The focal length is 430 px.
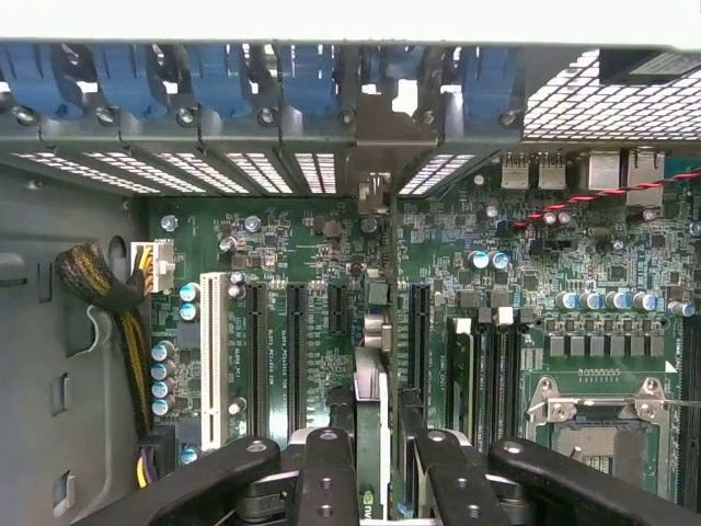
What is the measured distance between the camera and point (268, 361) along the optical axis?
0.716 feet

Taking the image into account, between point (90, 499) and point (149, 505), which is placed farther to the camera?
point (90, 499)

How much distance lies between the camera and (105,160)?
13.2 centimetres

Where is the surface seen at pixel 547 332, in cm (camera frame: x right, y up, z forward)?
(10.2, -3.3, 22.1)

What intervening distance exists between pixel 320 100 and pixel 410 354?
149 millimetres

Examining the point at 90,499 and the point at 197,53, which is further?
the point at 90,499

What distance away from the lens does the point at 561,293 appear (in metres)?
0.220

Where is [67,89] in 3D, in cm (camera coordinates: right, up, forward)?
(-6.5, 4.2, 9.9)

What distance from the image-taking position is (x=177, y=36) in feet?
0.222

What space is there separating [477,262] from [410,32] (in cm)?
15.7

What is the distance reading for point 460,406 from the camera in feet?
0.711

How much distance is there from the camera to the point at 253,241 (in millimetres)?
217

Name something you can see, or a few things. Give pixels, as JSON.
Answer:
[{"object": "gpu", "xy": [372, 377]}]

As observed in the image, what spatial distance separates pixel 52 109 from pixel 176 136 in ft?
0.091

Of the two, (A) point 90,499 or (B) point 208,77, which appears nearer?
(B) point 208,77

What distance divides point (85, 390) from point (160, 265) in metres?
0.060

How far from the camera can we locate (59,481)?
0.160 metres

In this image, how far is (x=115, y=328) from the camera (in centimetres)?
19.7
